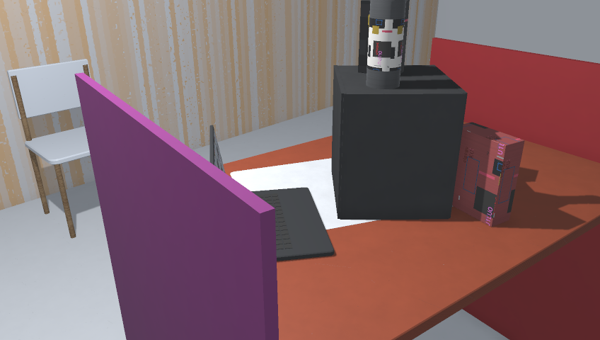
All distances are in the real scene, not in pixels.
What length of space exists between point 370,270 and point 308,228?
191mm

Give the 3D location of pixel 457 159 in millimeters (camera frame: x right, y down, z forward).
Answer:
(361, -25, 1116)

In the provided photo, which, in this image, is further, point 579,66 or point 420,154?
point 579,66

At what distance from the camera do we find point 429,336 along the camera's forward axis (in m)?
1.95

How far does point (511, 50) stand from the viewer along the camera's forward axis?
163.0cm

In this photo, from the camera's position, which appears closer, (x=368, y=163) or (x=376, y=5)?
(x=376, y=5)

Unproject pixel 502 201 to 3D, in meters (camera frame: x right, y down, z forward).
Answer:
(0.467, 0.073, 1.127)

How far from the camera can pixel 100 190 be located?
1.27m

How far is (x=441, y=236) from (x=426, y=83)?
35.2 centimetres

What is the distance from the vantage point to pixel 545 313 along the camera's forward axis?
5.792 feet

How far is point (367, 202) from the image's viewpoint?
1.16m

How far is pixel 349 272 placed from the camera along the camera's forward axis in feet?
3.23

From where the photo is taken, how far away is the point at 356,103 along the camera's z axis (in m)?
1.06

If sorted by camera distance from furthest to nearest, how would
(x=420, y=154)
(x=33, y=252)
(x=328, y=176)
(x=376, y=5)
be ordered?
(x=33, y=252), (x=328, y=176), (x=420, y=154), (x=376, y=5)

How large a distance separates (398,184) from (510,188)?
25.6 centimetres

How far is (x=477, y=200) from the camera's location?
1.16 metres

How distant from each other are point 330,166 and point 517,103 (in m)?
0.71

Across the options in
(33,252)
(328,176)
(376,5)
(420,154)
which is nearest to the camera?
(376,5)

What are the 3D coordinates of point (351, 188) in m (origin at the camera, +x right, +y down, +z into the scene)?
(0.120, 0.042, 1.144)

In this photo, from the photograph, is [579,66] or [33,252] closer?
[579,66]

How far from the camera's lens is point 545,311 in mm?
1766

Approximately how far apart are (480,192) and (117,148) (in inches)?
32.32

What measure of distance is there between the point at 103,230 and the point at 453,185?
2.15 m
